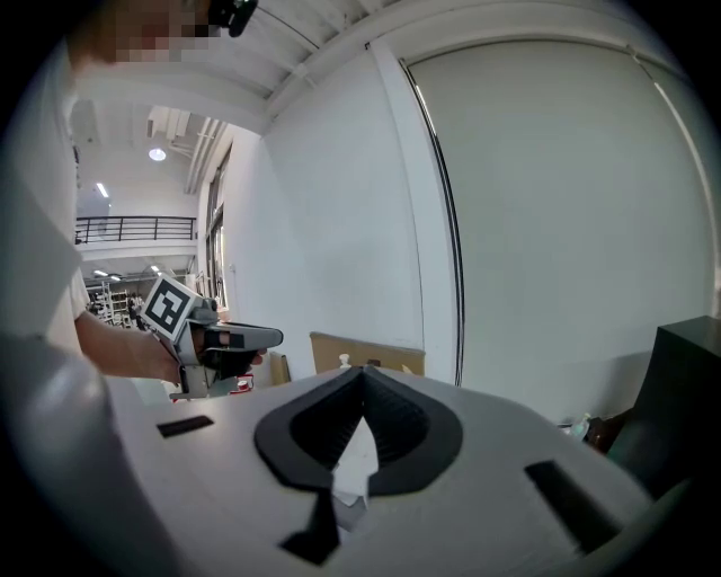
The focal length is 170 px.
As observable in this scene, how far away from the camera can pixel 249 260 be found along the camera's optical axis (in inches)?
52.96

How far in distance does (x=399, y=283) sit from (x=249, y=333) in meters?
0.50

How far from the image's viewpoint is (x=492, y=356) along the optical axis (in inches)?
23.53

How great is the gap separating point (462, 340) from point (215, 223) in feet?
16.52

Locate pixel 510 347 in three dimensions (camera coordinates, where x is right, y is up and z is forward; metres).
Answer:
(0.624, -0.265, 0.553)

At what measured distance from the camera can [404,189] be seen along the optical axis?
1.853 feet

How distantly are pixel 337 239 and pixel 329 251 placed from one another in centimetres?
7.3

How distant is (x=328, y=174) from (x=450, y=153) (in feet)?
1.94

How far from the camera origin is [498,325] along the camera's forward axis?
0.58 meters

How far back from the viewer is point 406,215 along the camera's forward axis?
57.2 centimetres

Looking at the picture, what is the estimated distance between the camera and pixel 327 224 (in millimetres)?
784

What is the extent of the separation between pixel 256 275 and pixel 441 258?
4.474ft

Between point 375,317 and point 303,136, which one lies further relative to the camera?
point 303,136

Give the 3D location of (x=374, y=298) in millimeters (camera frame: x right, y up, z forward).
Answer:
(50, -54, 666)

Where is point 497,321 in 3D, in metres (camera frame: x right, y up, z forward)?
(0.558, -0.154, 0.585)

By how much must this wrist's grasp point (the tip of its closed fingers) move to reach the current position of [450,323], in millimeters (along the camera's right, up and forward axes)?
(283, -71, 385)

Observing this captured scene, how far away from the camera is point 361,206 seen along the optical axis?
0.67 m

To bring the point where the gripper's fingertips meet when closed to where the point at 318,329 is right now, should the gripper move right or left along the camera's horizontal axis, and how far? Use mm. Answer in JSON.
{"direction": "left", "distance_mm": 225}

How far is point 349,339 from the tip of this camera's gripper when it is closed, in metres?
0.67

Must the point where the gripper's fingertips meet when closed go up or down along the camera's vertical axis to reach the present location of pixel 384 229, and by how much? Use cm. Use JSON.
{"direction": "up", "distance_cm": 26.2}

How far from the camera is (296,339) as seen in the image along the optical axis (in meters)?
1.00

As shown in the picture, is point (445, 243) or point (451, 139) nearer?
point (445, 243)

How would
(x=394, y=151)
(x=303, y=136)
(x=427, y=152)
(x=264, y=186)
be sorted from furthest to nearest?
(x=264, y=186)
(x=303, y=136)
(x=394, y=151)
(x=427, y=152)

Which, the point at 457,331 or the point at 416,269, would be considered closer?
the point at 416,269

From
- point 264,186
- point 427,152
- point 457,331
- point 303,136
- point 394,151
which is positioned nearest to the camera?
point 427,152

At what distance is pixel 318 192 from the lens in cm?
80.9

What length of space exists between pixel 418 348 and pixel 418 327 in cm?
7.8
